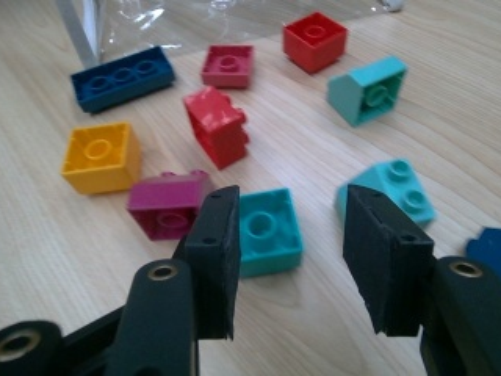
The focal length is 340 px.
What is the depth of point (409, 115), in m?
0.208
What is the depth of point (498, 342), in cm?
5.0
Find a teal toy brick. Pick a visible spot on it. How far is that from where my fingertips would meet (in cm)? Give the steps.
Where the fingertips would meet: pixel (290, 208), depth: about 11.2 cm
Teal toy brick: pixel (362, 91), depth: about 18.2 cm
Ahead = object depth - fingertip depth = 18.2 - 11.2 = 7.0 cm
Right of the fingertips: about 4.4 cm
Down from the fingertips: about -5.8 cm
Total distance = sqrt(ahead^2 + right^2 + down^2) = sqrt(7.0^2 + 4.4^2 + (-5.8)^2) = 10.1 cm
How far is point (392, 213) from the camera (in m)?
0.083
